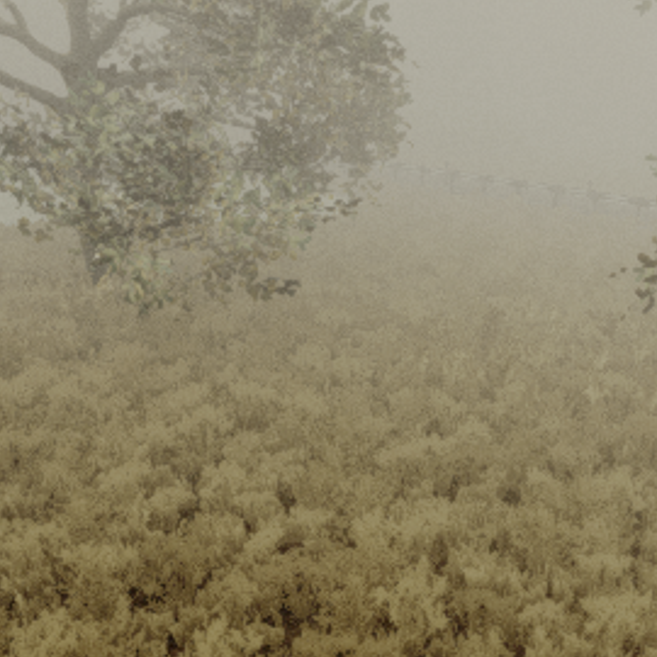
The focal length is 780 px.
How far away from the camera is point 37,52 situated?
1538 centimetres

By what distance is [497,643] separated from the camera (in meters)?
4.83

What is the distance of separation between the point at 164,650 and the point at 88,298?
9791 millimetres

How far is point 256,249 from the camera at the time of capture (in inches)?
466

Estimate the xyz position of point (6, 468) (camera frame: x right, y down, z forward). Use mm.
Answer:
(-3116, 1473, 8665)

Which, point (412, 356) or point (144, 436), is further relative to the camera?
point (412, 356)

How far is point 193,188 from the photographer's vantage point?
12779 mm

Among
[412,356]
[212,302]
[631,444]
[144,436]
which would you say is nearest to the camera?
[631,444]

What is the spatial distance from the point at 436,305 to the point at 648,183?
30.8 m

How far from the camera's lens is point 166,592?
273 inches

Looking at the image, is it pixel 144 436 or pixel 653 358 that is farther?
pixel 653 358

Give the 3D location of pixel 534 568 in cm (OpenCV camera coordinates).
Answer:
(185, 217, 662)

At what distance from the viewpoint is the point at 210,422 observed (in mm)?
9269

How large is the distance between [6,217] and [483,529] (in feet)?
79.7

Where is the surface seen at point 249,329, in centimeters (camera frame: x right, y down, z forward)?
(-118, 9, 1373)

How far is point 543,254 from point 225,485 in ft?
47.6

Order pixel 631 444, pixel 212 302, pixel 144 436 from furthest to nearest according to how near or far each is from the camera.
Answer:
pixel 212 302 → pixel 144 436 → pixel 631 444

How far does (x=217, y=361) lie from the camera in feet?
39.5

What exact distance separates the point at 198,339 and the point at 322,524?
18.4 feet

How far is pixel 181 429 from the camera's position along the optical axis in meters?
9.11

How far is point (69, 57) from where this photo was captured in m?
15.4
